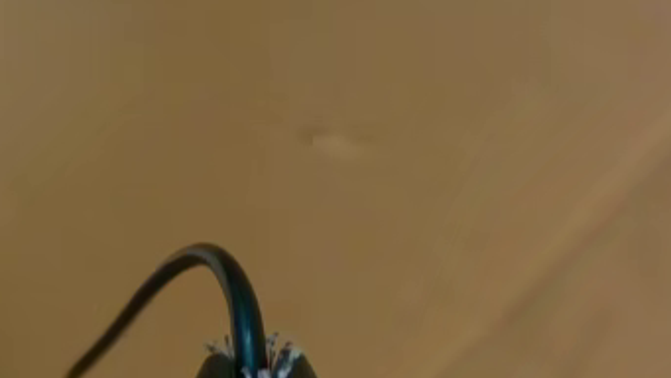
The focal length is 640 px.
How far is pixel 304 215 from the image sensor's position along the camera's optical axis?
33.5cm

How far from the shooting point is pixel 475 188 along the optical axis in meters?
0.30

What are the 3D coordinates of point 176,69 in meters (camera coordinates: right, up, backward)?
(-0.086, 0.064, -0.336)

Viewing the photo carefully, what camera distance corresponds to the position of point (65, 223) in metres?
0.40

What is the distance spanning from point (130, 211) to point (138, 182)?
0.85 inches

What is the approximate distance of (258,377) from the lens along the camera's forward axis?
8.4 cm

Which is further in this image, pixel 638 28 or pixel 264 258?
pixel 264 258

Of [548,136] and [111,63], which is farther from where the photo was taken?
[111,63]

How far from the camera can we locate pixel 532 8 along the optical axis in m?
0.28

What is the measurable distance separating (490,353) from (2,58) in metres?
0.33

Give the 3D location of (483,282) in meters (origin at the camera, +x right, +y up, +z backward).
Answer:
(0.068, -0.044, -0.314)

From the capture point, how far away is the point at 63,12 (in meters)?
0.35

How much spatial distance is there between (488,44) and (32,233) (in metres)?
0.32

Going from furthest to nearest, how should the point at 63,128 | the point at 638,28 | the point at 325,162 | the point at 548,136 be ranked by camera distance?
1. the point at 63,128
2. the point at 325,162
3. the point at 548,136
4. the point at 638,28

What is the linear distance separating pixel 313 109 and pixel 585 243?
0.14 m

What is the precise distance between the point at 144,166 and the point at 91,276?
0.10 m

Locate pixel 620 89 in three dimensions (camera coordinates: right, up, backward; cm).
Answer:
(11.3, 4.0, -27.5)

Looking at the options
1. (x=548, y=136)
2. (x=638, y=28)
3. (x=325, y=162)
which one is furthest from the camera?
(x=325, y=162)

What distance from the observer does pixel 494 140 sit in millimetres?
294

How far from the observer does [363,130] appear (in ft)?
1.02

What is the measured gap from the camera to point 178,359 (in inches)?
15.69

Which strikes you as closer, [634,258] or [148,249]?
[634,258]

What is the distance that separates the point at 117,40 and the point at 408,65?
0.536 ft
